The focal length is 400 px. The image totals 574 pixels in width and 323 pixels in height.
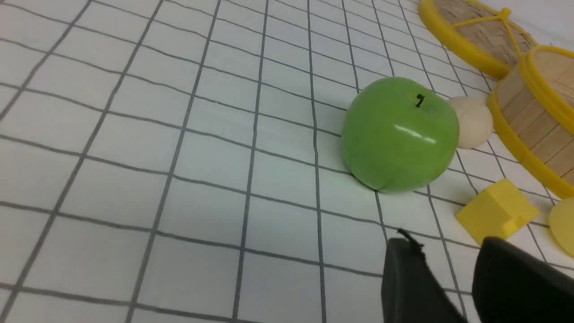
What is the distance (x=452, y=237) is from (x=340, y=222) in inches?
3.52

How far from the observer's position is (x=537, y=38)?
731 millimetres

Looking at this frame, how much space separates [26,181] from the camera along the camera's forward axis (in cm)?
19.0

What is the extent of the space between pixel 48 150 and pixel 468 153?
329 mm

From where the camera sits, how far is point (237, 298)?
19.0 cm

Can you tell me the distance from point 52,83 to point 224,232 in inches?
5.31

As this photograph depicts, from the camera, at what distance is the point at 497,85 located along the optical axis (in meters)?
0.457

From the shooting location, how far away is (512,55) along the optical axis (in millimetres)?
524

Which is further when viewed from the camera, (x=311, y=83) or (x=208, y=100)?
(x=311, y=83)

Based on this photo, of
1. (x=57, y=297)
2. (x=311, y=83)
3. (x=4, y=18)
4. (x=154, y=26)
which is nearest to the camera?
(x=57, y=297)

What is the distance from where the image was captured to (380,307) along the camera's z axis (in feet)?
0.714

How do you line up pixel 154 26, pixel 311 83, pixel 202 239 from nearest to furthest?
pixel 202 239 < pixel 154 26 < pixel 311 83

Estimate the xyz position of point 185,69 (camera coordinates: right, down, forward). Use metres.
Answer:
(-0.075, -0.070, 0.292)

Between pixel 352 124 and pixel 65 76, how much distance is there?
0.178 m

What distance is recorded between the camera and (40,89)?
0.230 metres

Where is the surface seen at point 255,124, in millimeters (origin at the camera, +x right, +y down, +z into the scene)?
(-24, -29, 281)

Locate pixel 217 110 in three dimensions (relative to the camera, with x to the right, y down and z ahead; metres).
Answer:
(-0.049, -0.038, 0.275)

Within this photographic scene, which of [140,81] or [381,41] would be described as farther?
[381,41]

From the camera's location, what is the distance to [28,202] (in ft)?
0.602

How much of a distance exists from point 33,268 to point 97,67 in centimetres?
14.1

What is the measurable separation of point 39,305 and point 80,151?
8.3cm

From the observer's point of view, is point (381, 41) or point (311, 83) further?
point (381, 41)

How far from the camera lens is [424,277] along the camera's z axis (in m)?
0.094
